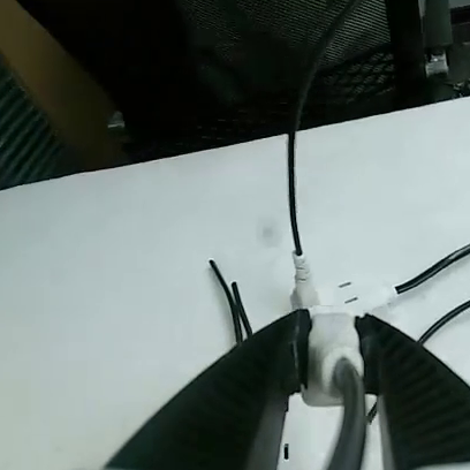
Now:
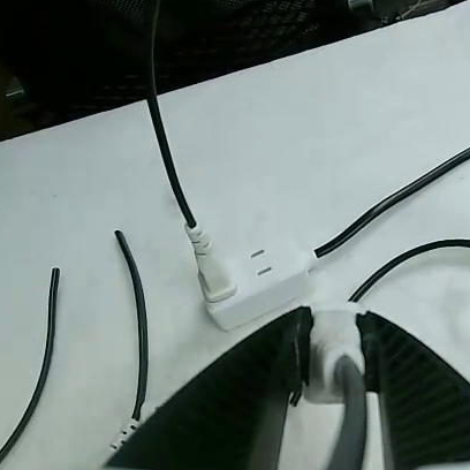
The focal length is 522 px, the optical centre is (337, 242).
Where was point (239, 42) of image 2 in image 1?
[321, 97]
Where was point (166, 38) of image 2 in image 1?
[257, 90]
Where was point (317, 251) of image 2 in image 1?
[397, 288]
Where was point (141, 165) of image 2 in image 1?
[241, 199]
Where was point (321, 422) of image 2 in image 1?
hidden
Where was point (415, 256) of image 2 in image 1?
out of view
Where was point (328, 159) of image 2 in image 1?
[410, 208]
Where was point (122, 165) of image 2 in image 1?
[224, 198]
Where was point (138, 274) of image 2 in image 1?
[235, 294]
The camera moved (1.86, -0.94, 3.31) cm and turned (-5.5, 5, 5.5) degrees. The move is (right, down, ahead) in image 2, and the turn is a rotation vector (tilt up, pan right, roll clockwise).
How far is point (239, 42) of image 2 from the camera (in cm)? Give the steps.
Same point in image 1: (321, 97)
Lens distortion: small
Corrected for the turn = (321, 97) rotated by (5.5, -5, -5.5) degrees = (257, 45)
Parallax in x = 257 - 239 = 18 px
Pixels from centre = 257 - 337 = -80 px
Depth = (focal length × move right - pixels from centre × move ahead) / parallax = (522 × 1.86 - (-80) × 3.31) / 18 = (970.92 - (-264.8)) / 18 = 1235.72 / 18 = 68.7 cm
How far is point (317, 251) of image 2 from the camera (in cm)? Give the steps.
Same point in image 1: (397, 288)
Lens distortion: small
Corrected for the turn = (397, 288) rotated by (5.5, -5, -5.5) degrees = (353, 234)
Parallax in x = 353 - 317 = 36 px
Pixels from centre = 353 - 337 = 16 px
Depth = (focal length × move right - pixels from centre × move ahead) / parallax = (522 × 1.86 - 16 × 3.31) / 36 = (970.92 - 52.96) / 36 = 917.96 / 36 = 25.5 cm
